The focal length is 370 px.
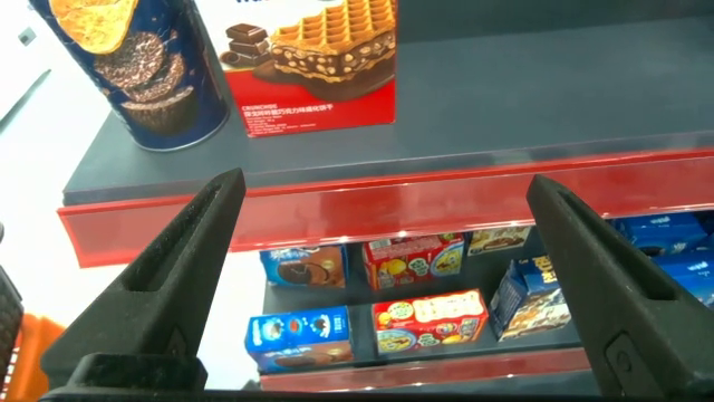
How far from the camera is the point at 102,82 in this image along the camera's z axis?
0.192m

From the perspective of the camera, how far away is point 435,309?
455 millimetres

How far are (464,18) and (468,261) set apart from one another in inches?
14.60

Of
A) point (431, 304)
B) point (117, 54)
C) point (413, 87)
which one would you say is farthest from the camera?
point (431, 304)

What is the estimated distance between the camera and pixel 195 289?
91 millimetres

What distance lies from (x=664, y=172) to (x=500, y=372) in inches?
16.21

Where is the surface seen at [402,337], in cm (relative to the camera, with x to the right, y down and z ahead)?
(5.8, 16.8, 46.2)

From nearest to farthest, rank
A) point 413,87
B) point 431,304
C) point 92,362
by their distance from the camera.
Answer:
1. point 92,362
2. point 413,87
3. point 431,304

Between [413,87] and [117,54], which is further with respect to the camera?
[413,87]

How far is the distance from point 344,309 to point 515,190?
0.982 feet

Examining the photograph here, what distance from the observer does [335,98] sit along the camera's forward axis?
210 mm

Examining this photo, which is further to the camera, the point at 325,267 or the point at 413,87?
the point at 325,267

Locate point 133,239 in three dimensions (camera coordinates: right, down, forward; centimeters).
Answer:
(-12.9, 2.0, 20.9)

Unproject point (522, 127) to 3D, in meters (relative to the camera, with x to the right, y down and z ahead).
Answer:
(0.104, -0.049, 0.227)

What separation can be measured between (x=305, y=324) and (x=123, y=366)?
1.323 feet

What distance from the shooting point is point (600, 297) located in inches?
3.38

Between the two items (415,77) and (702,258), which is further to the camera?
(702,258)

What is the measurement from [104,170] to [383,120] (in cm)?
17.0

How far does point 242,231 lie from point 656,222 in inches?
21.04

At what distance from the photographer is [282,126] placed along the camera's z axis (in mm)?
221

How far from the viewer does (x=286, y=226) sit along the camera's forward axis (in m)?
0.210

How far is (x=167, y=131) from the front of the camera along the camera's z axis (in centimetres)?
21.4

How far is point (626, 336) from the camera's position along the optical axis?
0.077 m
